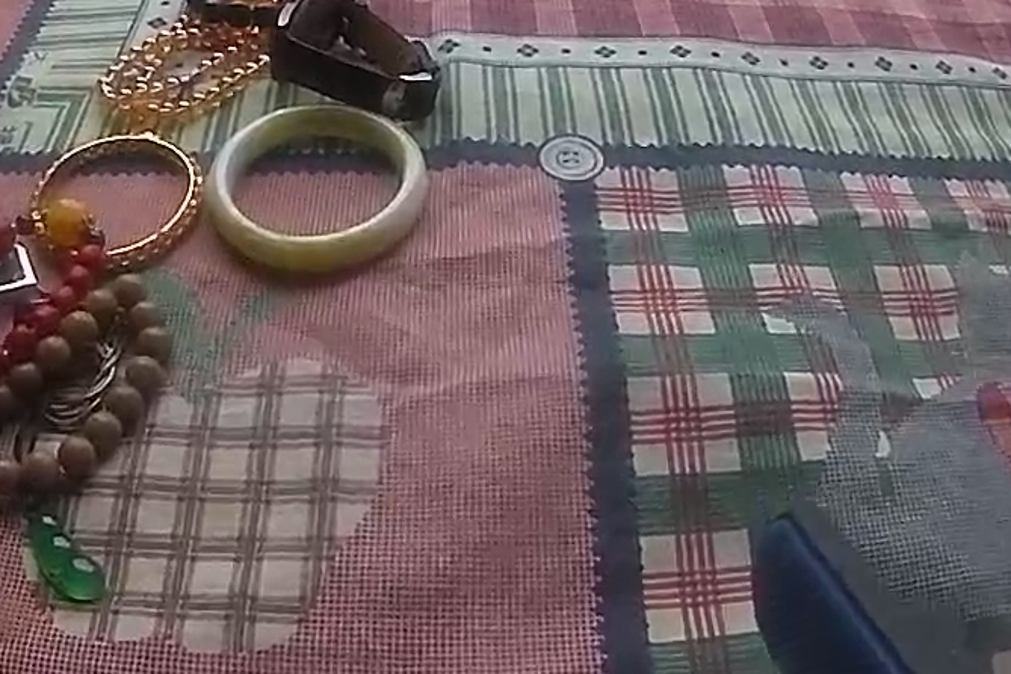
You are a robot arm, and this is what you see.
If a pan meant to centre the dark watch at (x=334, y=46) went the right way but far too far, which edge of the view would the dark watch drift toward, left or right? Right.
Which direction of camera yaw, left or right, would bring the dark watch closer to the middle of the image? Left.
